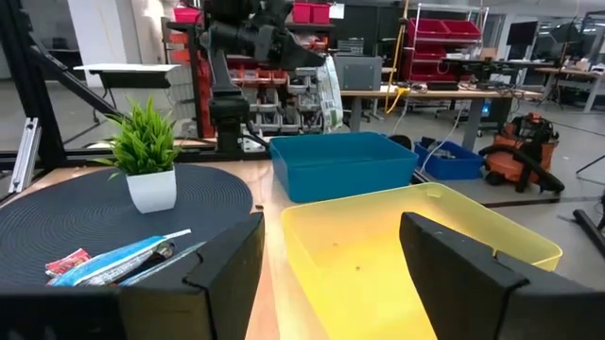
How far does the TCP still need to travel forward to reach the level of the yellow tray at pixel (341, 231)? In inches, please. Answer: 10.4 inches.
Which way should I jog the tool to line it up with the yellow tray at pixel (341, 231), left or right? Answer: Right.
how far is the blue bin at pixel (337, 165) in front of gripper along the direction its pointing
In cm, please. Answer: 37.4 centimetres.
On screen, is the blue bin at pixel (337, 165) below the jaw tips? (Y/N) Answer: N.
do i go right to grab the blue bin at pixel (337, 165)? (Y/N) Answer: Y.
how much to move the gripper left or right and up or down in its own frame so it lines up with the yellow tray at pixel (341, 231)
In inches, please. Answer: Right 1.6 inches, down 6.6 inches.
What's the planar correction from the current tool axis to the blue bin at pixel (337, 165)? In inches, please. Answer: Right 1.6 inches, down 4.3 inches.
